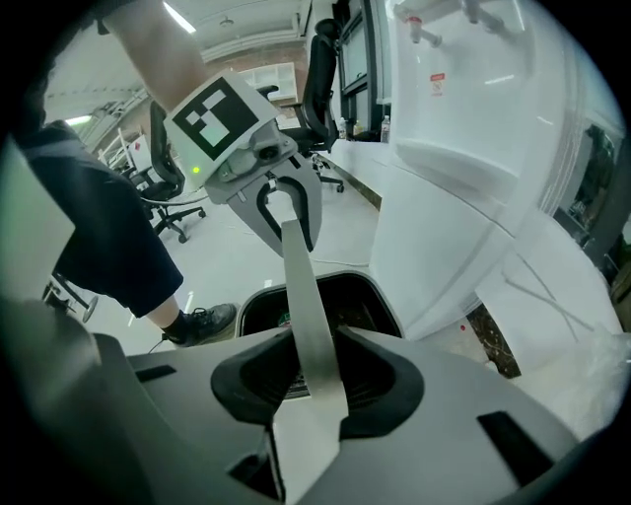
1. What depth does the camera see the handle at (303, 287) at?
Roughly 11.3 cm
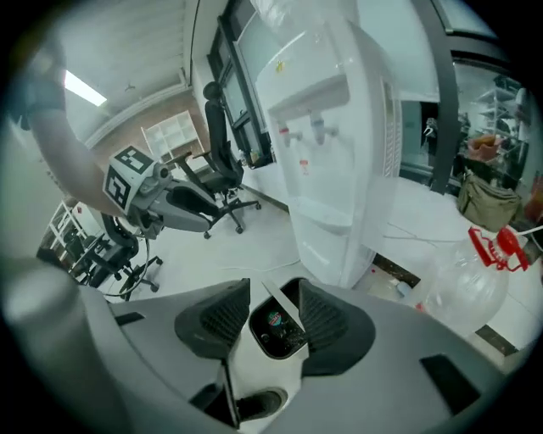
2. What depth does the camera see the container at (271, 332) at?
Roughly 38.2 cm
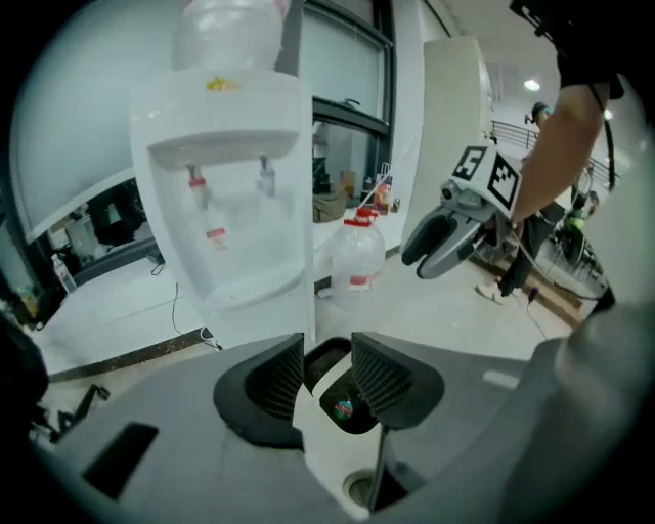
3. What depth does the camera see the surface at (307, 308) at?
Roughly 47.3 cm
